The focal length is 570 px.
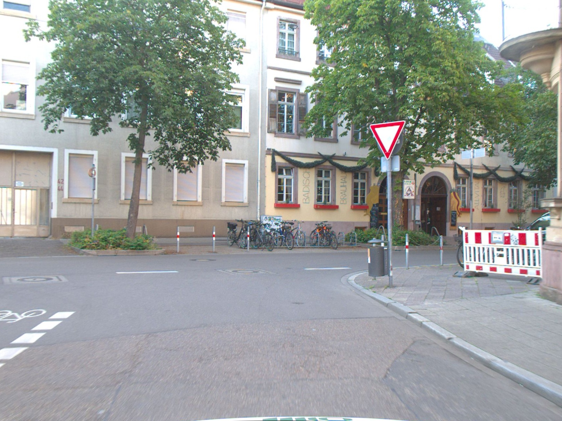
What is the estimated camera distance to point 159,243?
25090 millimetres

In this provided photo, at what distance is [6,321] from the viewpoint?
791 centimetres

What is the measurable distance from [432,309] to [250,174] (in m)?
21.0

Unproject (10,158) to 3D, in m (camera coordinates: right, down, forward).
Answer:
(-11.87, -2.18, 24.81)

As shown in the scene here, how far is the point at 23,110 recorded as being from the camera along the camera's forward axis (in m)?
25.5

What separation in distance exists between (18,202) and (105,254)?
25.7 feet

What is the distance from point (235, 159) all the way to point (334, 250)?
7749mm

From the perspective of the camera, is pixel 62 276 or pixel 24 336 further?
pixel 62 276

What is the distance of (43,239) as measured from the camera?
2487 centimetres

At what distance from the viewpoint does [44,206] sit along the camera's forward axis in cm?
2535

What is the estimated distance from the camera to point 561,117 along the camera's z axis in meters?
9.53

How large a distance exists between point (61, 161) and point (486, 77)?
63.2ft

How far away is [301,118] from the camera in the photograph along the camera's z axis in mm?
30810

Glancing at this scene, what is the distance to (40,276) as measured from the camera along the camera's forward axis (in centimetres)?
1279

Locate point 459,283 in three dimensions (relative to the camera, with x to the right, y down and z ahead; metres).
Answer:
(3.75, 1.47, 11.97)

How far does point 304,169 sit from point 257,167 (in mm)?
2845

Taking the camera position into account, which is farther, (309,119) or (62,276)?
(309,119)

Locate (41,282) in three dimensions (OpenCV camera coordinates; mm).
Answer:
(-4992, 1432, 11803)

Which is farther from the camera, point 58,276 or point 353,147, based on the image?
point 353,147

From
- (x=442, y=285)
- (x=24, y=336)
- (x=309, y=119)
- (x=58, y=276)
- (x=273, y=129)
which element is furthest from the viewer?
(x=273, y=129)

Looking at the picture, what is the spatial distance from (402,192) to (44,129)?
16.4 meters

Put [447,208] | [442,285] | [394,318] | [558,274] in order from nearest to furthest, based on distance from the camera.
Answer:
[394,318] → [558,274] → [442,285] → [447,208]

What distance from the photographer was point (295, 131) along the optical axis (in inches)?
1218
